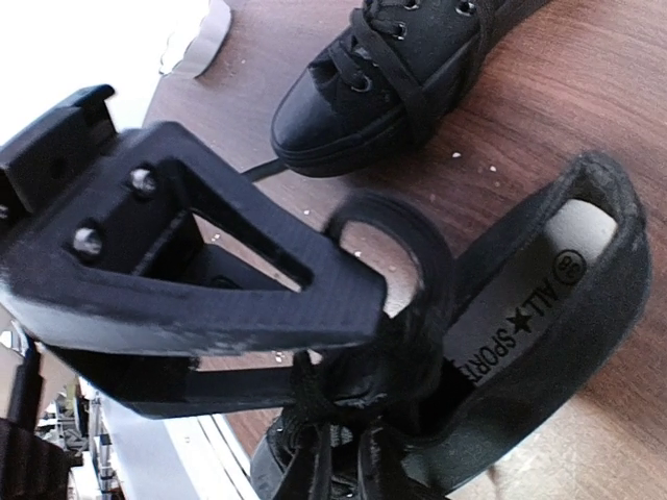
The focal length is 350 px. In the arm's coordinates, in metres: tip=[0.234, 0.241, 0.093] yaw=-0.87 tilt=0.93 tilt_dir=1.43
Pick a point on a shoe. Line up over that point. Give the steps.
Shoe: at (373, 96)
Spot straight below the gripper: (344, 437)
Gap right in the picture ≈ -0.011 m (measured parallel to the ground, though from here the point appears right of the landing spot)
Gap up in the picture ≈ 0.137 m
Picture right, in the arm's axes = (cos(yaw), sin(yaw)) = (cos(-0.87), sin(-0.87)) = (0.645, -0.764)
Picture up, in the arm's axes = (-sin(yaw), cos(yaw)) = (0.764, 0.645)
Move = gap right × picture right + gap up × picture up = -0.011 × (0.645, -0.764) + 0.137 × (0.764, 0.645) = (0.098, 0.097) m
Target = tip + move = (0.234, 0.241) + (0.098, 0.097) = (0.332, 0.338) m
Distance to move = √(0.098² + 0.097²) = 0.138 m
Already lined up (within 0.02 m)? 0.138 ≥ 0.02, so no
